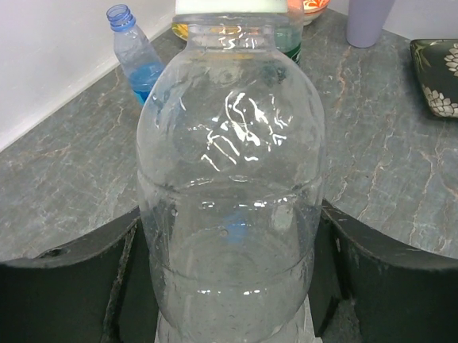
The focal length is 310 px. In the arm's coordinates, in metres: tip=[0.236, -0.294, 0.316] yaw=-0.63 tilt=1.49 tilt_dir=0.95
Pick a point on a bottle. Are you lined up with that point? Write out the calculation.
Bottle: at (143, 67)
Spot straight below the gripper: (236, 193)
Gap right in the image ≈ -0.152 m
Gap up in the image ≈ 0.281 m
Image right, in the arm's axes = (cos(yaw), sin(yaw)) = (cos(-0.63), sin(-0.63)) = (0.808, -0.589)
Image up, in the arm's axes = (-sin(yaw), cos(yaw)) = (0.589, 0.808)
Move = gap right × image right + gap up × image up = -0.152 × (0.808, -0.589) + 0.281 × (0.589, 0.808) = (0.043, 0.317) m
Target = tip + move = (0.236, -0.294) + (0.043, 0.317) = (0.279, 0.023) m
Distance to move = √(0.043² + 0.317²) = 0.320 m
Lined up (within 0.02 m)? 0.320 ≥ 0.02, so no
